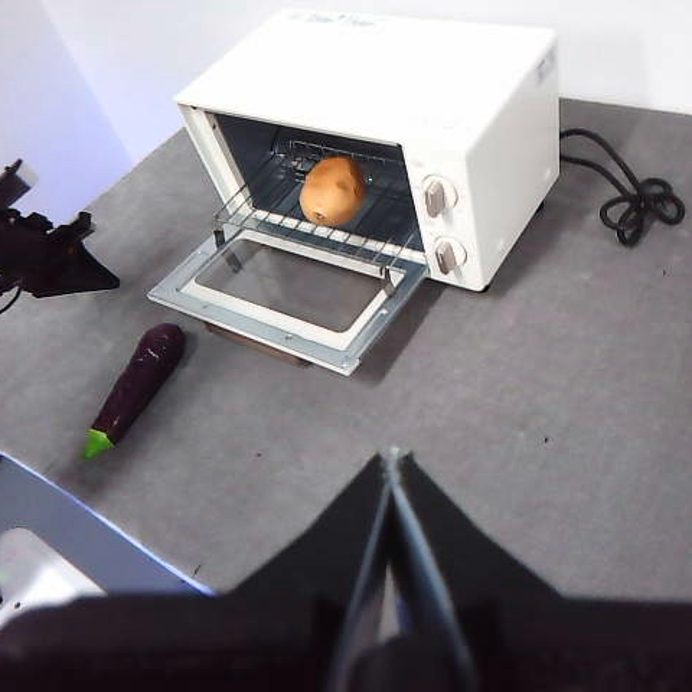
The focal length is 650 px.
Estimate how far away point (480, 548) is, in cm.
9.2
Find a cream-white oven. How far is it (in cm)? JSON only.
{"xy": [400, 88], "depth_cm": 63.0}
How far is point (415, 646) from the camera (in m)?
0.10
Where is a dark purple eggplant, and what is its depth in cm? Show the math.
Location: (136, 387)
Opposite edges: (99, 455), (175, 324)
Size in pixels = √((175 - 99)² + (455 - 324)²) = 151 px
Actual size ≈ 16.0 cm
Distance = focal length × actual size / size in pixels = 650 × 16.0 / 151 = 68.9 cm
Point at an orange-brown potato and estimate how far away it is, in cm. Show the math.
Location: (332, 189)
Opposite edges: (331, 156), (331, 227)
Size in pixels = 227 - 156 = 71 px
Actual size ≈ 7.4 cm
Distance = focal length × actual size / size in pixels = 650 × 7.4 / 71 = 67.7 cm
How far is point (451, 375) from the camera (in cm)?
66.1
